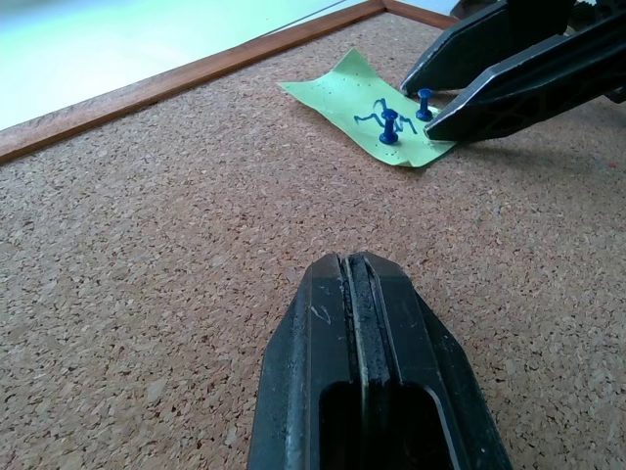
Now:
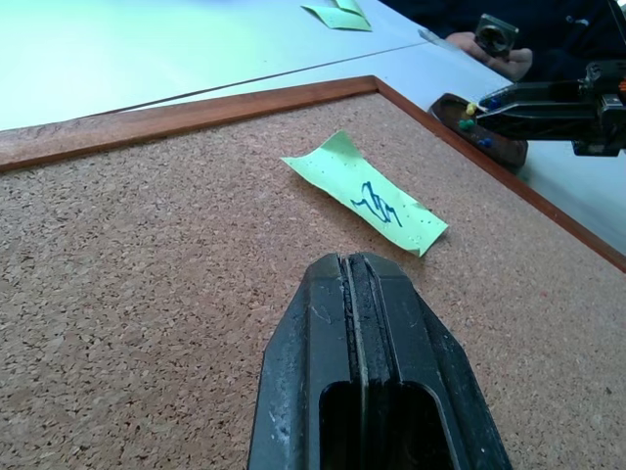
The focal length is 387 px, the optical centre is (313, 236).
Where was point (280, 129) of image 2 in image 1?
[273, 70]
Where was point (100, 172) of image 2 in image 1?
[93, 144]
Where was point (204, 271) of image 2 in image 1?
[191, 207]
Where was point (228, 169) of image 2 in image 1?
[217, 116]
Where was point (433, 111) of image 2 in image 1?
[454, 14]
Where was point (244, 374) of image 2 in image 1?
[230, 291]
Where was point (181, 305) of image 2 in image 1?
[167, 240]
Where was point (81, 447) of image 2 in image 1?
[70, 369]
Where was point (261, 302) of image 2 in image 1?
[250, 224]
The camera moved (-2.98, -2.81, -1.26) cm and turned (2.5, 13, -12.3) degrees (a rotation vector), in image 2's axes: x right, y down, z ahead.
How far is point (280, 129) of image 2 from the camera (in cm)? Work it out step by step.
Match in image 1: (273, 70)
Lens distortion: small
Corrected for the turn = (273, 70) rotated by (-2.5, -13, 12.3) degrees = (219, 69)
Shift in x = 219 − 280 = -61 px
Pixels from centre = 219 − 313 = -94 px
Depth = (focal length × move right − pixels from centre × move ahead) / shift = (387 × (-2.98) − (-94) × (-1.26)) / (-61) = (-1153.26 − 118.44) / (-61) = -1271.7 / (-61) = 20.8 cm
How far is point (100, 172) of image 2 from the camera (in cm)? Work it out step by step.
Match in image 1: (93, 144)
Lens distortion: small
Corrected for the turn = (93, 144) rotated by (-2.5, -13, 12.3) degrees = (-9, 86)
Shift in x = -9 − 100 = -109 px
Pixels from centre = -9 − 313 = -322 px
Depth = (focal length × move right − pixels from centre × move ahead) / shift = (387 × (-2.98) − (-322) × (-1.26)) / (-109) = (-1153.26 − 405.72) / (-109) = -1558.98 / (-109) = 14.3 cm
